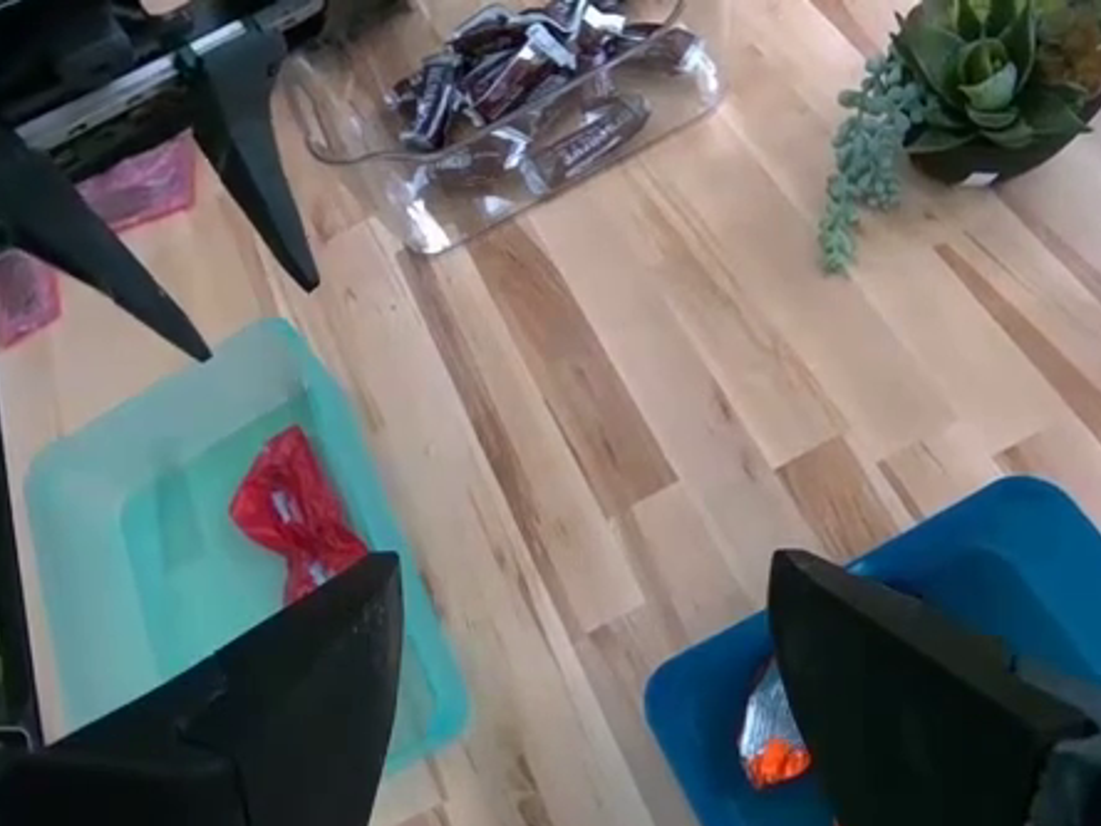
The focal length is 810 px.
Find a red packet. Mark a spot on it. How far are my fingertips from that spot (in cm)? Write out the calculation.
Where the fingertips would meet: pixel (601, 584), depth ≈ 10.9 cm
Red packet: pixel (288, 517), depth ≈ 46.8 cm
Ahead = object depth − fingertip depth = 46.8 − 10.9 = 35.9 cm
Right of the fingertips ≈ -14.7 cm
Down from the fingertips ≈ 2.2 cm
Total distance = √(ahead² + right² + down²) = √(35.9² + (-14.7)² + 2.2²) = 38.9 cm
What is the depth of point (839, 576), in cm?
9.6
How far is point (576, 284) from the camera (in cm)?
48.5
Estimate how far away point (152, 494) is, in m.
0.519
